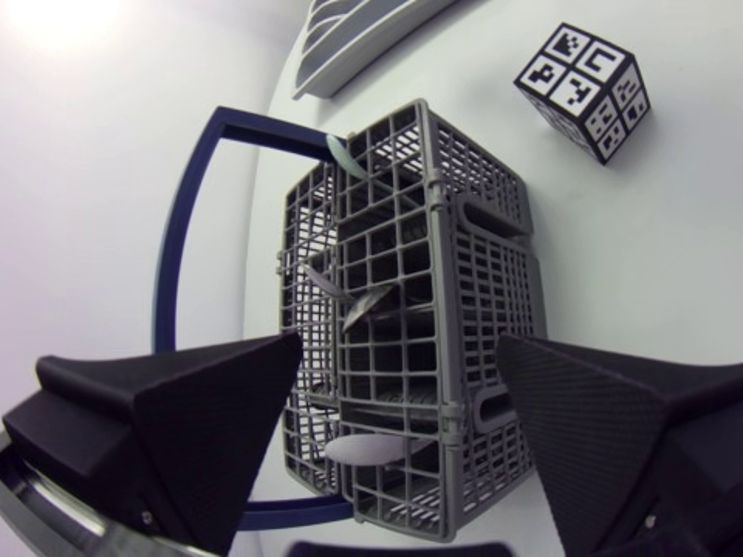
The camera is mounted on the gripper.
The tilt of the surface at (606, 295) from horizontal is 0°.
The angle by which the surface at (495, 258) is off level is 89°.
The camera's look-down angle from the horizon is 40°.
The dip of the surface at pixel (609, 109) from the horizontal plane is 89°.
